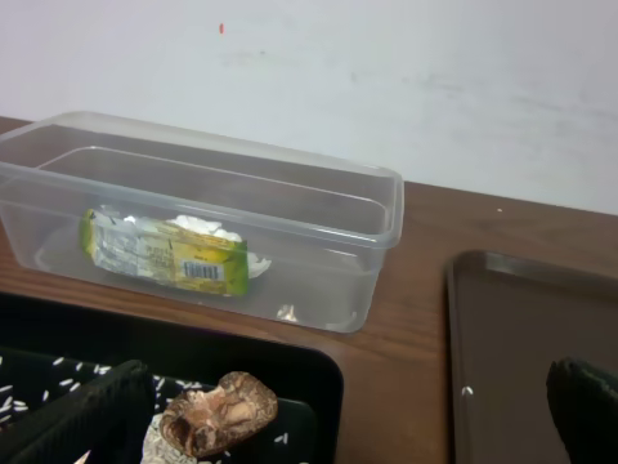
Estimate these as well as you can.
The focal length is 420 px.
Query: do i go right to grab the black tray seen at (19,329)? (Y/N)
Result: N
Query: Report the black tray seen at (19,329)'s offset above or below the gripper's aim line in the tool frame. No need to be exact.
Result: down by 11 centimeters
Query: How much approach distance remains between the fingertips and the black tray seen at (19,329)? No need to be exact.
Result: ~15 centimeters
